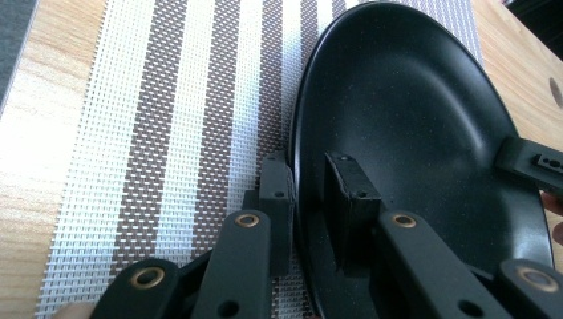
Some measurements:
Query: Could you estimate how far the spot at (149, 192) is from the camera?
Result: 9.2 centimeters.
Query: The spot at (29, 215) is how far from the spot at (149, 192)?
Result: 3.0 centimeters.
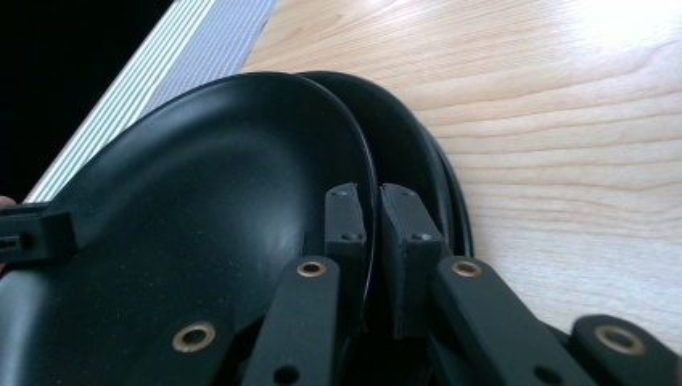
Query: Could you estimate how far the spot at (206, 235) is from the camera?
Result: 18.2 centimeters.
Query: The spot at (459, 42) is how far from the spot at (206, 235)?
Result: 17.3 centimeters.
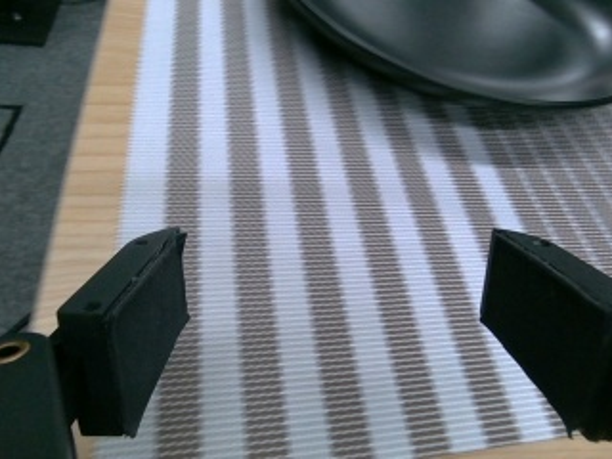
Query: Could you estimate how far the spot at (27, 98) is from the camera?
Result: 98.4 centimeters.
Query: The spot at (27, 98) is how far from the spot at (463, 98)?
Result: 112.5 centimeters.
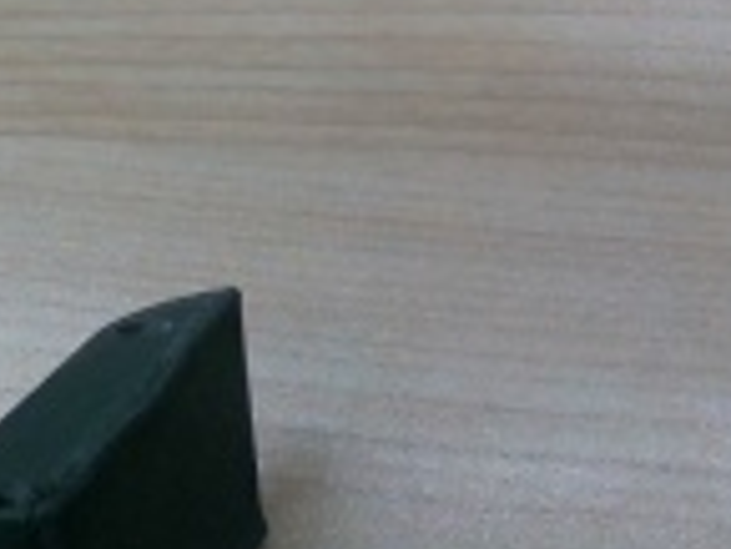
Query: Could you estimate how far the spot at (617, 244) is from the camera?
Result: 11.6 centimeters.
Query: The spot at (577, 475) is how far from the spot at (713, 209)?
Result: 3.4 centimeters.
